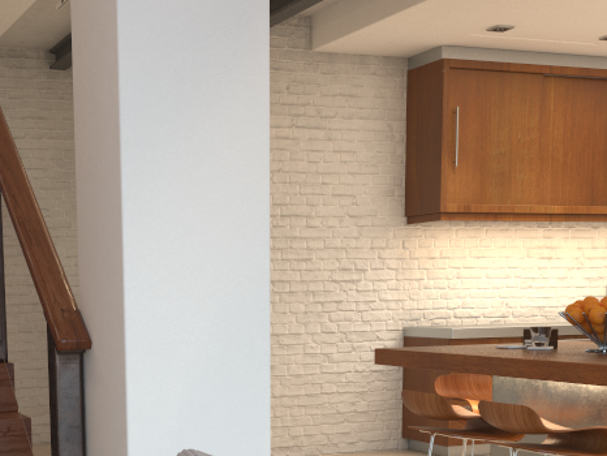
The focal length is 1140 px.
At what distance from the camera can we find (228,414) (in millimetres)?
3262

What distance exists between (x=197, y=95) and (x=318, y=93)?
511cm

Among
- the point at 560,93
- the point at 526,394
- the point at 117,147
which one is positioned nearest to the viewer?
the point at 117,147

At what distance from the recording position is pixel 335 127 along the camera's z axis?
27.5 ft

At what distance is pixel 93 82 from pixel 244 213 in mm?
575

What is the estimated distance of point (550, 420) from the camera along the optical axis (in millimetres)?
4763

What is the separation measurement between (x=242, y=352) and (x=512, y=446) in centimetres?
134

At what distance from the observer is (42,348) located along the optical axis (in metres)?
3.73

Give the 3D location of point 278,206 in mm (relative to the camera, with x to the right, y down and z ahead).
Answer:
(-181, -141, 8161)

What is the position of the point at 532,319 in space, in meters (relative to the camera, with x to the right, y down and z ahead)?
(1.76, 0.72, 9.11)

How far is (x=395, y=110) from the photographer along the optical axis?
862 cm

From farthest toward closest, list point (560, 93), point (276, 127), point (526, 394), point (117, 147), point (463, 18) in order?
point (560, 93)
point (276, 127)
point (463, 18)
point (526, 394)
point (117, 147)

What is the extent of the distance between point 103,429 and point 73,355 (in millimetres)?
281

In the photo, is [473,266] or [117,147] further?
[473,266]

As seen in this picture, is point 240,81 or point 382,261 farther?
point 382,261

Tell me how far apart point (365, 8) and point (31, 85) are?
2780mm

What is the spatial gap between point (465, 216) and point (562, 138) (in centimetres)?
102

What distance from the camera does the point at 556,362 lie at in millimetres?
4131

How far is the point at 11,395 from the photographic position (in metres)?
4.30

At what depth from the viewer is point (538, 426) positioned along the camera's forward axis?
4.06 meters

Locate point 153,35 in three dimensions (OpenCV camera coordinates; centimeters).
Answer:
(-41, -51, 322)

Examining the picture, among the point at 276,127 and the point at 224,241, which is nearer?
the point at 224,241

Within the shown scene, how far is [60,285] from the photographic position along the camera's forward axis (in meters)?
3.60
